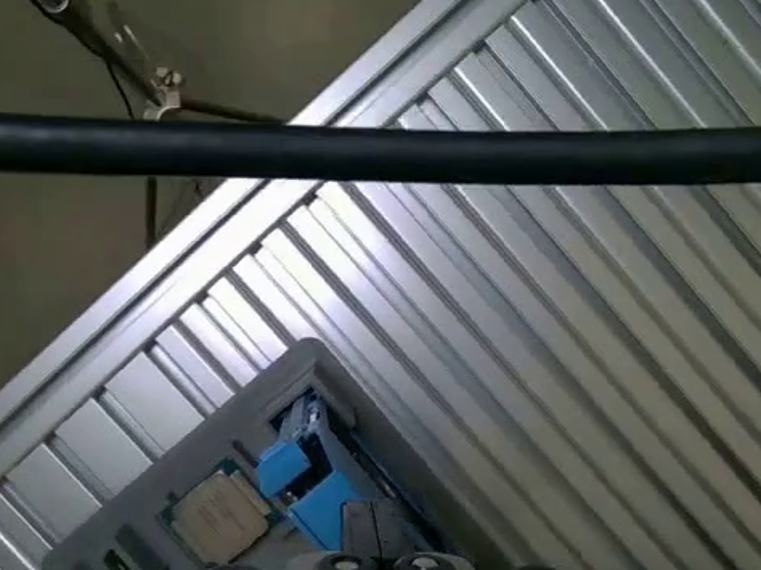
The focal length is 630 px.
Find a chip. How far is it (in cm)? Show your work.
Position in the image: (220, 517)
Opposite edges: (195, 488), (247, 549)
Size in the image = √((247 − 195)² + (549 − 488)²) = 80 px
Physical size ≈ 4.3 cm
Depth = focal length × physical size / size in the image = 630 × 4.3 / 80 = 33.9 cm
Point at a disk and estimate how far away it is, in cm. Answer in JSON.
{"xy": [321, 508], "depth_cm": 19.0}
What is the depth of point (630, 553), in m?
0.36
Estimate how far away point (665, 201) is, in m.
0.34
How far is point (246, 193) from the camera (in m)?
0.34
